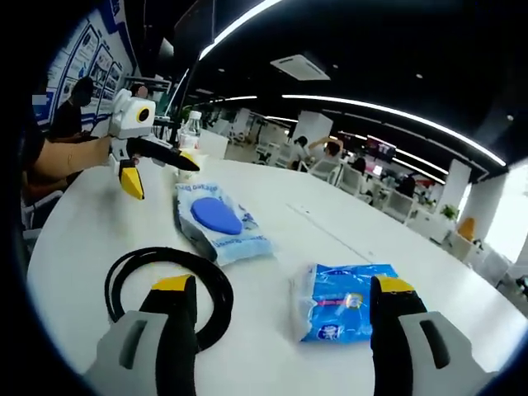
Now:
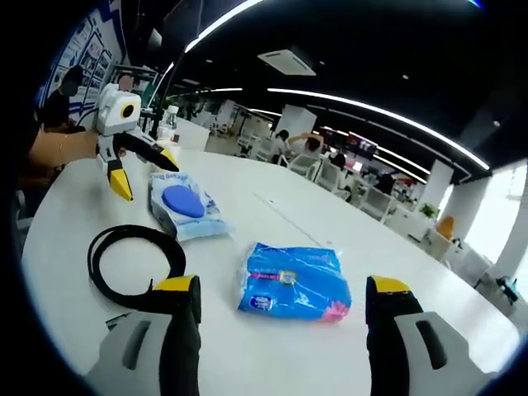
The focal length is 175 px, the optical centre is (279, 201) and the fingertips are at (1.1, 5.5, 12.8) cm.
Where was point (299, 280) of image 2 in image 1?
[365, 301]
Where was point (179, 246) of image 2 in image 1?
[220, 271]
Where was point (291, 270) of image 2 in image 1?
[358, 292]
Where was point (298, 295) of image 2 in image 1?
[363, 318]
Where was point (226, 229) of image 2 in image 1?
[270, 248]
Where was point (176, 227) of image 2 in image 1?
[215, 249]
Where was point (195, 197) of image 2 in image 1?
[228, 210]
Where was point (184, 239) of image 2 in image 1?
[226, 263]
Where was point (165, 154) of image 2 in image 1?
[186, 156]
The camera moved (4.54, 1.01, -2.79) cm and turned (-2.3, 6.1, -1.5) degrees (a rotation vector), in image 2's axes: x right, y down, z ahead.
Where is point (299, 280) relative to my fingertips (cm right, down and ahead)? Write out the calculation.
Same point in image 1: (365, 301)
Lens distortion: too large to triangulate
Depth by eye ~ 17.9 cm
Right of the camera ~ 2.3 cm
Down from the camera ~ 8.7 cm
From the fingertips = (right, down, depth) - fingertips = (2.3, 8.7, 17.9) - (1.1, 5.5, 12.8) = (1.2, 3.2, 5.1) cm
Is that point where the fingertips would close? no
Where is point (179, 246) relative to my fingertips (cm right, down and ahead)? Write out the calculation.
Same point in image 1: (220, 271)
Lens distortion: too large to triangulate
Depth by eye ~ 19.0 cm
Right of the camera ~ -12.7 cm
Down from the camera ~ 5.7 cm
From the fingertips = (right, down, depth) - fingertips = (-12.7, 5.7, 19.0) - (1.1, 5.5, 12.8) = (-13.8, 0.2, 6.2) cm
Is that point where the fingertips would close? no
